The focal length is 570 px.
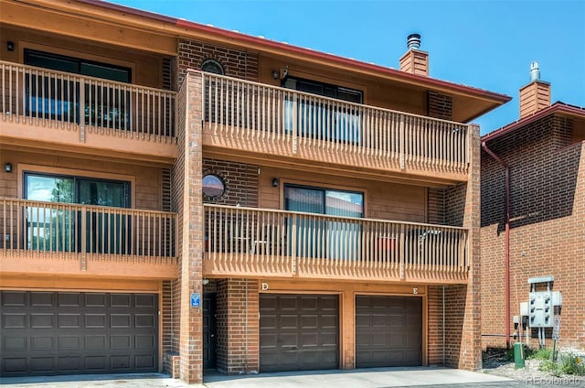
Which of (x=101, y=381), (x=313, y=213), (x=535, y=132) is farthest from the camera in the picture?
(x=535, y=132)

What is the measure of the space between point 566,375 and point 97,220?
429 inches

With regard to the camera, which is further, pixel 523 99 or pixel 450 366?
pixel 523 99

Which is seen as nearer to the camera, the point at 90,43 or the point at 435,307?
the point at 90,43

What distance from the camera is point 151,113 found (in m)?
12.6

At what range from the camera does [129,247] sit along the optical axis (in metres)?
11.8

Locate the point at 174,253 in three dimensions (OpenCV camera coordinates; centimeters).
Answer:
(-255, 129, 1231)

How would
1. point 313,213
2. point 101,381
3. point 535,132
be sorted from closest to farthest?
point 101,381
point 313,213
point 535,132

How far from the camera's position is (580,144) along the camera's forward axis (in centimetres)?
1483

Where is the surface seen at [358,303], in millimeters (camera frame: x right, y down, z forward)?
(1697, 2796, 14648)

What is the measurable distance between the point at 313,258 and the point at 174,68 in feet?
17.8

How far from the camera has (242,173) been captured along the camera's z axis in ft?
44.4

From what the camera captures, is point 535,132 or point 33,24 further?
point 535,132

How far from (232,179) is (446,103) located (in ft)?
21.6

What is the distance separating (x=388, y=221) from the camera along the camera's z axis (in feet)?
44.1

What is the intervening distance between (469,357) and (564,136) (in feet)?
21.9

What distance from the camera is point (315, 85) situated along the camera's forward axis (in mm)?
14766

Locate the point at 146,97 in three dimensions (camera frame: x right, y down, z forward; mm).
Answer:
(-3215, -2126, 12617)

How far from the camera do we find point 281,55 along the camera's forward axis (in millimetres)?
13398

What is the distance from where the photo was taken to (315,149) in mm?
13008

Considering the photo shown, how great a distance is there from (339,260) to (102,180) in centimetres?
557

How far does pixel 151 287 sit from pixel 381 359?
616cm

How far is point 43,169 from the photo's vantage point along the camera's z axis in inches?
479
